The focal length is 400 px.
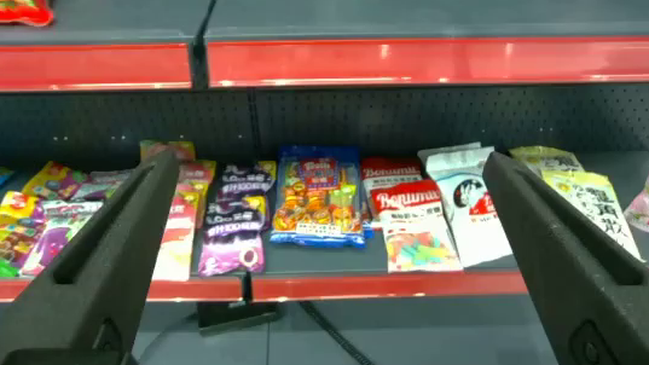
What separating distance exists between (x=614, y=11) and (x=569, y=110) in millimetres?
459

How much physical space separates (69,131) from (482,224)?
2.616 ft

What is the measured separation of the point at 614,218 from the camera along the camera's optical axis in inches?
28.51

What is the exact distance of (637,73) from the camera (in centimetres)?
37.3

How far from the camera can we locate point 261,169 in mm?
764

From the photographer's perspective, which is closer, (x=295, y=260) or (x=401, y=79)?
(x=401, y=79)

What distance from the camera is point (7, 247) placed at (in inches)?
25.33

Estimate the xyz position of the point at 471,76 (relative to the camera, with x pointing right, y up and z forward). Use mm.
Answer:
(131, 94, 360)

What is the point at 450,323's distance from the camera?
3.291ft

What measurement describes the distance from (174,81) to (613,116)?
2.800 ft

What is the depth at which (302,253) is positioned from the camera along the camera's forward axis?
657mm

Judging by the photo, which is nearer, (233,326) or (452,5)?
(452,5)

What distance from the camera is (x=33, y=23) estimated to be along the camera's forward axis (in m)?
0.364

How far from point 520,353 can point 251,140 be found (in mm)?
803

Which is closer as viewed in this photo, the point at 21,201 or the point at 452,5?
the point at 452,5

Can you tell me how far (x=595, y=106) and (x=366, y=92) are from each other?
0.455 m

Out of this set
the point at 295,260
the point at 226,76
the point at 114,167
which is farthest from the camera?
the point at 114,167

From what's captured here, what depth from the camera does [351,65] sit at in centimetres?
35.1

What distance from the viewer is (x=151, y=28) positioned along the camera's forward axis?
357 millimetres

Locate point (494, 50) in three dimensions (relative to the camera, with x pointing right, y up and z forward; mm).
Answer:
(149, 117, 356)

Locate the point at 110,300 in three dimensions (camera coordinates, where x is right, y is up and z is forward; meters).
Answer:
(-0.044, -0.024, 0.079)

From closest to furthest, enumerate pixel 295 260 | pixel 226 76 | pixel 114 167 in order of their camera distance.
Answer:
pixel 226 76
pixel 295 260
pixel 114 167

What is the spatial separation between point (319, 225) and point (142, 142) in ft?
1.340
